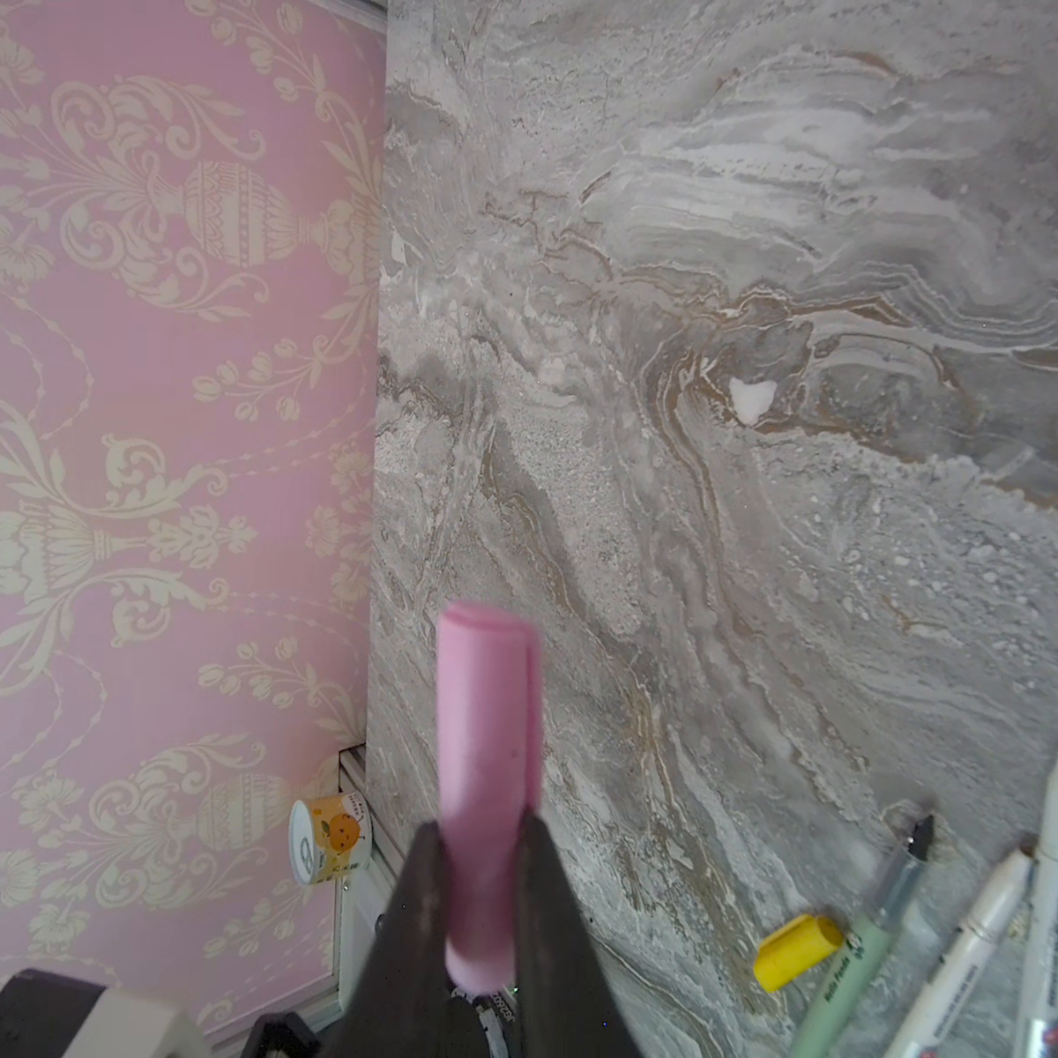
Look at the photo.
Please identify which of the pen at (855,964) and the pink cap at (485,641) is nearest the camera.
The pink cap
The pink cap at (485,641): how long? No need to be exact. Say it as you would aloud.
Two inches
